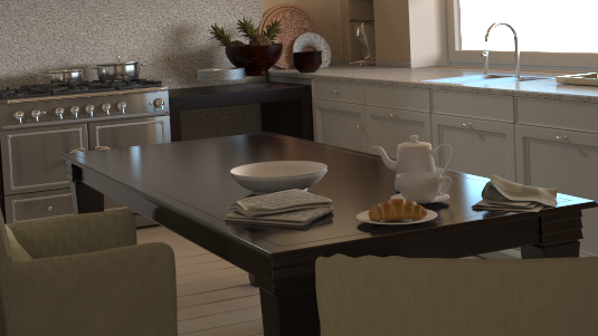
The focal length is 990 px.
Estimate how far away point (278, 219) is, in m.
2.51
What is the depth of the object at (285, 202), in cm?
255.8
